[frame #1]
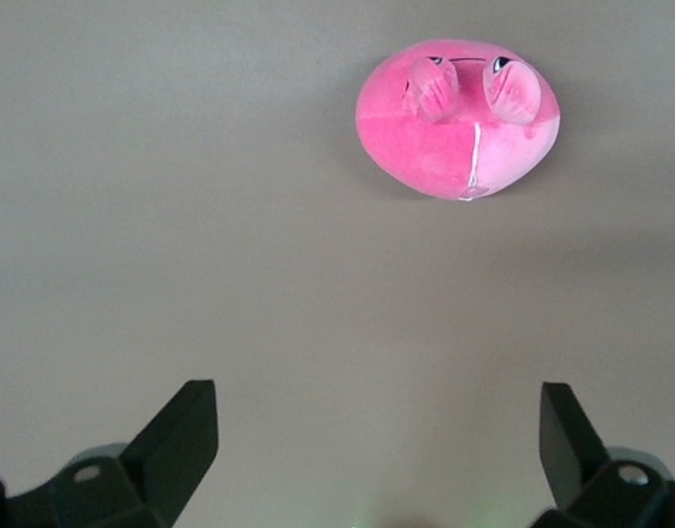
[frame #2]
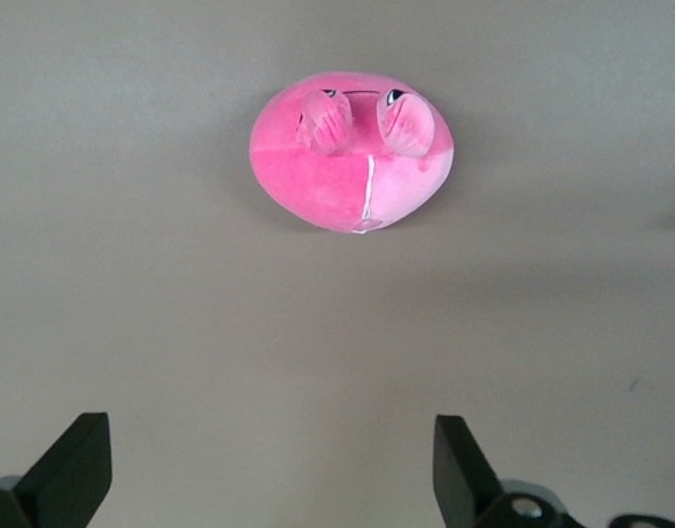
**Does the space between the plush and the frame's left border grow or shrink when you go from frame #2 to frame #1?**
grow

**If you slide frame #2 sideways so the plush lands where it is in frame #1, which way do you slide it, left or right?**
right

